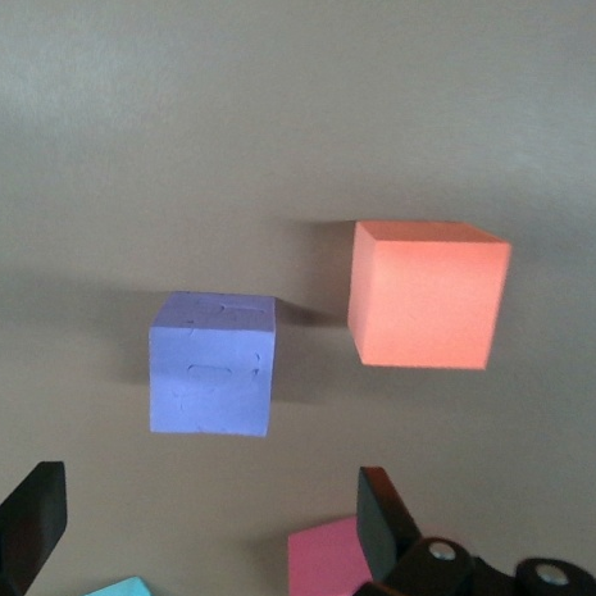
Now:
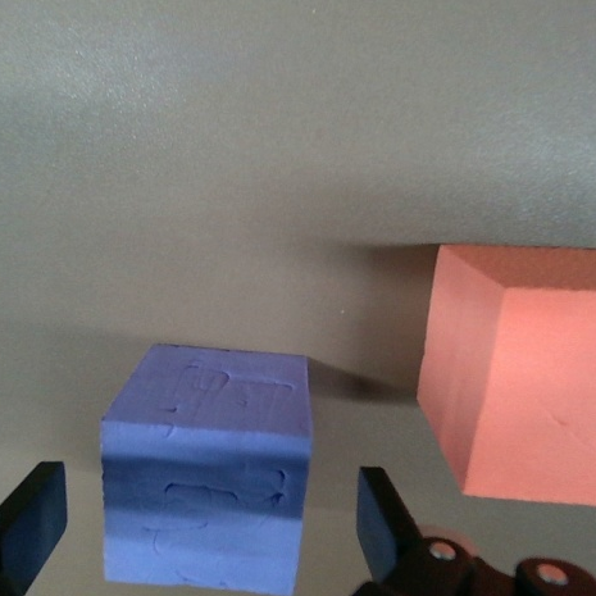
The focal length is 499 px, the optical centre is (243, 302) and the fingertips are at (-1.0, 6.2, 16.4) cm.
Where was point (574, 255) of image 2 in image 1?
[436, 226]
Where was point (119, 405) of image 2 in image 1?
[159, 319]
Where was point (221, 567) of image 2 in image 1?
[222, 418]
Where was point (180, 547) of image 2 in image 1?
[196, 406]
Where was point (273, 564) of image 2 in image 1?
[254, 414]
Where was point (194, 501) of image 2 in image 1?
[205, 376]
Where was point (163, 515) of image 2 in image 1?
[186, 386]
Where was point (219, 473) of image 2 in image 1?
[220, 358]
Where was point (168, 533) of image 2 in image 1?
[189, 397]
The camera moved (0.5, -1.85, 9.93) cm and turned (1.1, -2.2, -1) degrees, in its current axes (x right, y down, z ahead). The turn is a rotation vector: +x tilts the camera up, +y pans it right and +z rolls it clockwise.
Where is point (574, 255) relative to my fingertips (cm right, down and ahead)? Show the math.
Match in image 1: (436, 226)
Lens distortion: small
With the camera's turn undone = (436, 226) rotated by (-1.1, 2.2, 1) degrees = (459, 238)
Shift in x = 459 - 574 = -115 px
Pixels from centre = 459 - 243 = 216 px
Depth = (focal length * move right - pixels from centre * move ahead) / shift = (499 * 0.5 - 216 * 9.93) / (-115) = (249.5 - 2144.88) / (-115) = -1895.38 / (-115) = 16.5 cm
Right of the camera = (x - centre x) * depth / focal length = (574 - 243) * 16.5 / 499 = 10.9 cm
Down from the camera = (y - centre y) * depth / focal length = (255 - 302) * 16.5 / 499 = -1.6 cm
Offset = (right, down, depth) - fingertips = (10.9, -1.6, 16.5) - (-1.0, 6.2, 16.4) = (11.9, -7.8, 0.1) cm
If I closed now, would that point be between the fingertips? no
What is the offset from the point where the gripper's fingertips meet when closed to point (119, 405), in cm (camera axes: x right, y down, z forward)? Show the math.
Match in image 1: (159, 319)
Lens distortion: small
With the camera's turn undone = (159, 319) rotated by (-1.1, 2.2, 1) degrees = (178, 327)
Shift in y = 327 - 405 = -78 px
Pixels from centre = 327 - 302 = 25 px
Depth = (focal length * move down - pixels from centre * move ahead) / shift = (499 * (-1.85) - 25 * 9.93) / (-78) = (-923.15 - 248.25) / (-78) = -1171.4 / (-78) = 15.0 cm
Right of the camera = (x - centre x) * depth / focal length = (119 - 243) * 15.0 / 499 = -3.7 cm
Down from the camera = (y - centre y) * depth / focal length = (405 - 302) * 15.0 / 499 = 3.1 cm
Offset = (right, down, depth) - fingertips = (-3.7, 3.1, 15.0) - (-1.0, 6.2, 16.4) = (-2.7, -3.1, -1.4) cm
If I closed now, would that point be between the fingertips? no
